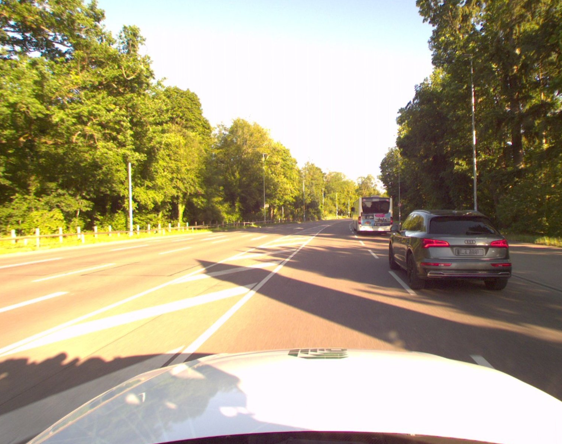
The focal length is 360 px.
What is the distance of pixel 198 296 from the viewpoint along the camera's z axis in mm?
7074

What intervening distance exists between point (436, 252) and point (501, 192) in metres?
17.9

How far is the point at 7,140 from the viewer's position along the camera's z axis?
23.7 metres

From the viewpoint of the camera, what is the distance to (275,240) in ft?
74.7

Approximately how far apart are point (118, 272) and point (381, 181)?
240ft

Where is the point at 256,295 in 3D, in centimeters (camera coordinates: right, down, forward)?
(-44, 141, 712)

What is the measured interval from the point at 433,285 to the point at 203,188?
116ft

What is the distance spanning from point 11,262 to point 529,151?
30.6 meters

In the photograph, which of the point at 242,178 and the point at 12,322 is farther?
the point at 242,178

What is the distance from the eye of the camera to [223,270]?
1038 cm

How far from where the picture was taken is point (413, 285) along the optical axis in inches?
276

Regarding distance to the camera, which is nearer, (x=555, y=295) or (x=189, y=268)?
(x=555, y=295)

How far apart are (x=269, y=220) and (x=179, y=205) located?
83.9 feet

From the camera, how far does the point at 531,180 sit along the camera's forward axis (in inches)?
771

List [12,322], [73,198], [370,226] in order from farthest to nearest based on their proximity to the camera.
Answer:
[73,198]
[370,226]
[12,322]

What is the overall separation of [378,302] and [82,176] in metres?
27.9

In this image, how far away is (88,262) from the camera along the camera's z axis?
1317 centimetres

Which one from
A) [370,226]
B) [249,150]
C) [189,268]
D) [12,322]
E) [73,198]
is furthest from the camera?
[249,150]

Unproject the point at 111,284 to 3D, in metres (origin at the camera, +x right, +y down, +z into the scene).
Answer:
(-3.78, 1.39, 8.62)

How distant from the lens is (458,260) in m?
5.97

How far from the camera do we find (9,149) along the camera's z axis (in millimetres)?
24392

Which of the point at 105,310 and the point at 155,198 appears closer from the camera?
the point at 105,310

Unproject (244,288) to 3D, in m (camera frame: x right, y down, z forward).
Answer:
(-0.73, 1.38, 7.72)
